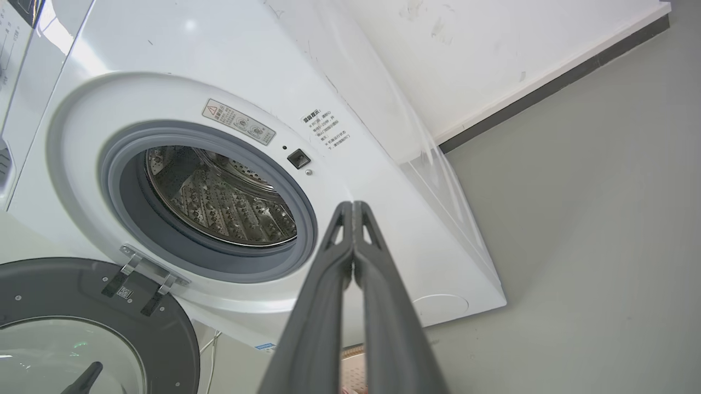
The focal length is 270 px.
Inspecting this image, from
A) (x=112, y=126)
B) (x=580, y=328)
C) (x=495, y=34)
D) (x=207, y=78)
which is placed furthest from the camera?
(x=495, y=34)

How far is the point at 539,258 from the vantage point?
54.2 cm

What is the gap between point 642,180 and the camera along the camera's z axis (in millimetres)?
502

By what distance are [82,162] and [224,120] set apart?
24.9 centimetres

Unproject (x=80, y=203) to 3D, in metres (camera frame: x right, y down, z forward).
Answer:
(-0.447, 0.018, 0.436)

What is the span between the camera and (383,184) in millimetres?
339

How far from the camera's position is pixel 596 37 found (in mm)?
714

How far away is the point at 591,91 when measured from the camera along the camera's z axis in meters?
0.725

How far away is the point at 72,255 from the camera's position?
0.506 m

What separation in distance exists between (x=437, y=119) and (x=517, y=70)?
0.862 ft

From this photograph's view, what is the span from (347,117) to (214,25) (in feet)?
0.481

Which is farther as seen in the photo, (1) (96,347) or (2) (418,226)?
(1) (96,347)

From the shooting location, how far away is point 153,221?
50.0 cm

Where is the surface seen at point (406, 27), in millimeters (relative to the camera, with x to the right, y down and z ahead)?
(162, -468, 752)

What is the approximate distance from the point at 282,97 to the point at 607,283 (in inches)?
23.27

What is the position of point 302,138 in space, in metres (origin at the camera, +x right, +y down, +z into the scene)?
(-0.056, -0.066, 0.327)

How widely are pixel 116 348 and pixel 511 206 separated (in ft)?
2.888

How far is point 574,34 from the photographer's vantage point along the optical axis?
28.17 inches

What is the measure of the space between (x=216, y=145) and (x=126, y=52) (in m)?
0.125

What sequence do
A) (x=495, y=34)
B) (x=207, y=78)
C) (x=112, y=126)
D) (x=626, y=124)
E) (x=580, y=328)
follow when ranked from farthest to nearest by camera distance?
(x=495, y=34) → (x=626, y=124) → (x=580, y=328) → (x=112, y=126) → (x=207, y=78)

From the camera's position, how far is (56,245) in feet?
1.616

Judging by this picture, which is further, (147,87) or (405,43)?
(405,43)
